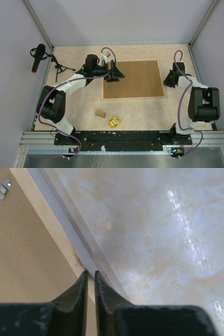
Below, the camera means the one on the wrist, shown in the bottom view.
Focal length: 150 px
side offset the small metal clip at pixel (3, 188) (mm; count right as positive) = -94
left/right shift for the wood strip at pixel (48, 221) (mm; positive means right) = -44
